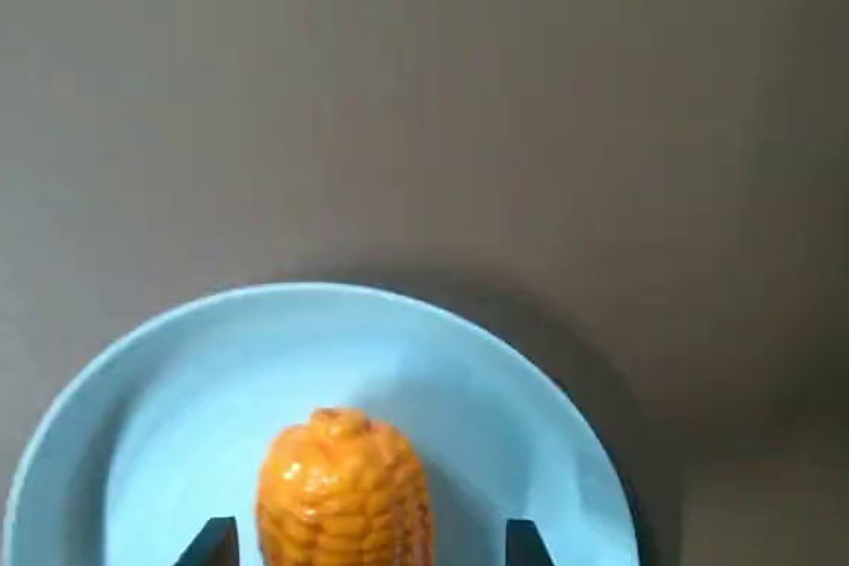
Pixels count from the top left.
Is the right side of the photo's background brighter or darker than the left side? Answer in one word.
Darker

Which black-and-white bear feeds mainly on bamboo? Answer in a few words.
The giant panda

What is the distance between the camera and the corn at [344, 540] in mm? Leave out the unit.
134

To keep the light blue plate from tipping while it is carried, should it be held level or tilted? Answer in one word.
Level

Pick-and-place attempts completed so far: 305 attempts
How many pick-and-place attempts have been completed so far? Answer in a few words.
305 attempts

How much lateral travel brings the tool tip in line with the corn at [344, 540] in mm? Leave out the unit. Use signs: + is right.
-6

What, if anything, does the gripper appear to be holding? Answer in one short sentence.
It does not appear to be holding anything, as its dark jaws are open.

